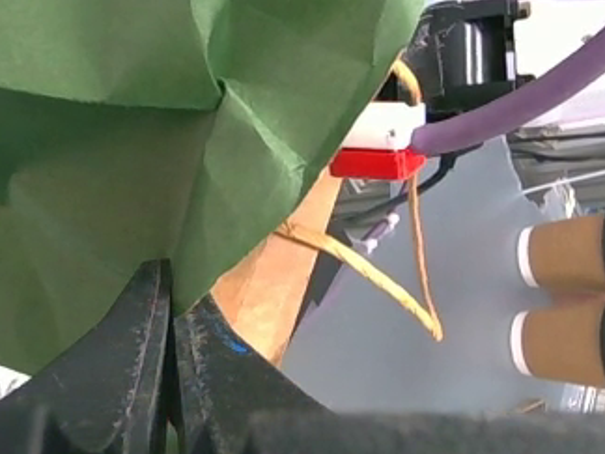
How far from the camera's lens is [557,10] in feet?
1.422

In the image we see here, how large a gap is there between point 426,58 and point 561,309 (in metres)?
0.391

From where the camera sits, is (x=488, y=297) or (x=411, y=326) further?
(x=488, y=297)

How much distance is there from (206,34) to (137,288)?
44 mm

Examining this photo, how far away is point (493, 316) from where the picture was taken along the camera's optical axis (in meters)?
0.736

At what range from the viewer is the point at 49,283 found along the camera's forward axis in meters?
0.143

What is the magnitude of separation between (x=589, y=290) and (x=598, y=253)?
4.0 cm

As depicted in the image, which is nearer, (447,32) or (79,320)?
(79,320)

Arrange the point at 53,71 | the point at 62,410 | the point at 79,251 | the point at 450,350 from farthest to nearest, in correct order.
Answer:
the point at 450,350, the point at 79,251, the point at 53,71, the point at 62,410

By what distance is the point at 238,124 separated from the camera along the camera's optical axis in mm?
106

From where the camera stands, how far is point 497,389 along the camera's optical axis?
72.6 cm

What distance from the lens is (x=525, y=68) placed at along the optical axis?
17.17 inches

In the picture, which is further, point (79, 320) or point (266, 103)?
point (79, 320)

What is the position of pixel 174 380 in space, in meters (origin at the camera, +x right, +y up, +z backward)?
(-0.015, -0.018, -0.086)

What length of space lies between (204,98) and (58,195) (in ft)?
0.124

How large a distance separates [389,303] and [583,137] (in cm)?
36.8

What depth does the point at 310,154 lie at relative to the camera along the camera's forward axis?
0.110 metres

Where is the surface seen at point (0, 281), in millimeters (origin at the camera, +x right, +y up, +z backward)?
(-63, -12, -146)

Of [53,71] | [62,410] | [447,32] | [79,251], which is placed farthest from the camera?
[447,32]

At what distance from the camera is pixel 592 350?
703 mm

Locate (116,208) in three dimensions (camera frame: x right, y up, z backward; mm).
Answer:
(-33, 3, -126)

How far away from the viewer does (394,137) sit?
17.1 cm
